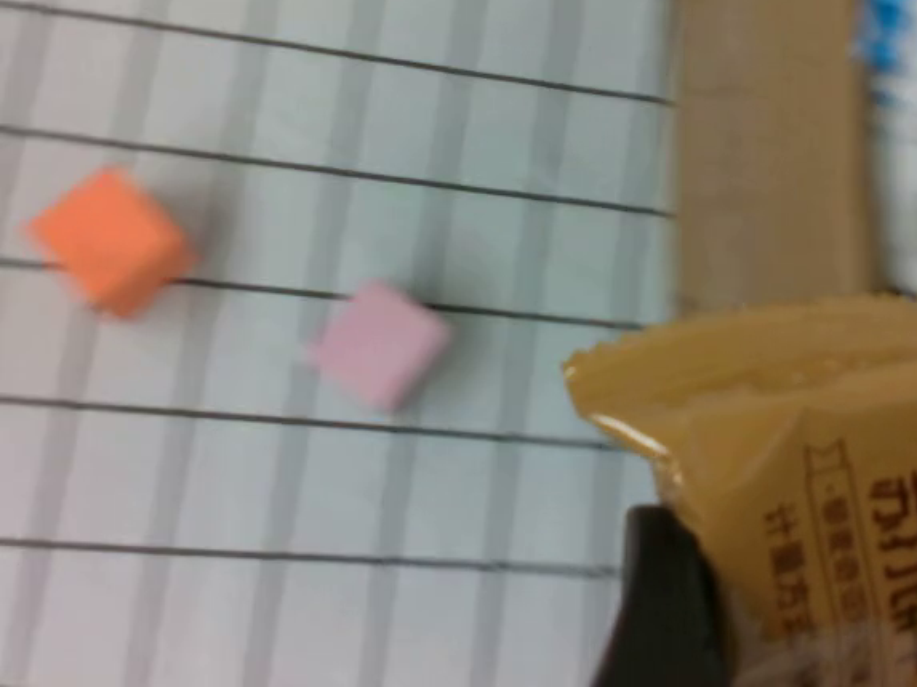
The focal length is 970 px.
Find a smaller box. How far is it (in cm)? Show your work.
Location: (378, 346)
Endpoints: (347, 388), (413, 302)
Size in pixels = √((413 - 347)² + (388 - 302)²) = 108 px
Actual size ≈ 3.7 cm
Depth = focal length · actual size / size in pixels = 970 · 3.7 / 108 = 33.2 cm
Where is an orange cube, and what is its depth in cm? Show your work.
Location: (108, 234)
Endpoints: (70, 192), (157, 290)
Size in pixels = √((157 - 70)² + (290 - 192)²) = 131 px
Actual size ≈ 4.2 cm
Depth = focal length · actual size / size in pixels = 970 · 4.2 / 131 = 31.1 cm
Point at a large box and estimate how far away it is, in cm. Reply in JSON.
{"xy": [776, 223], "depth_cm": 27.7}
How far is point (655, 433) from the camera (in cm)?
10.6
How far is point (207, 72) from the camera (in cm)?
36.5
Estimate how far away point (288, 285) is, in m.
0.357
